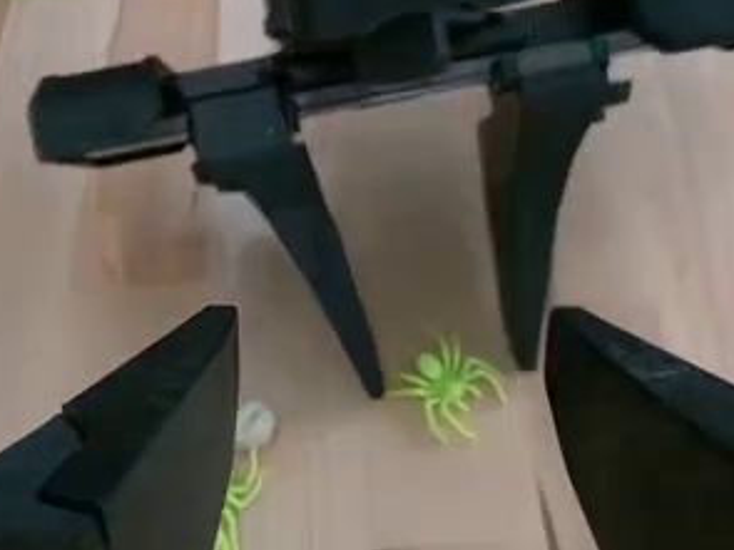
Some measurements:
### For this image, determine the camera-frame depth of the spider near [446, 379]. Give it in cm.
Roughly 22.6 cm.

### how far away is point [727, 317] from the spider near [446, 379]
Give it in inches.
Roughly 3.2 in.

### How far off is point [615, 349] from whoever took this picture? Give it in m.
Roughly 0.093 m.

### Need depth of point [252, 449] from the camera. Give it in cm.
Roughly 21.5 cm.

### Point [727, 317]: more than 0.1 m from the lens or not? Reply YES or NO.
YES.

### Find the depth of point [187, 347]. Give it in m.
Roughly 0.091 m.

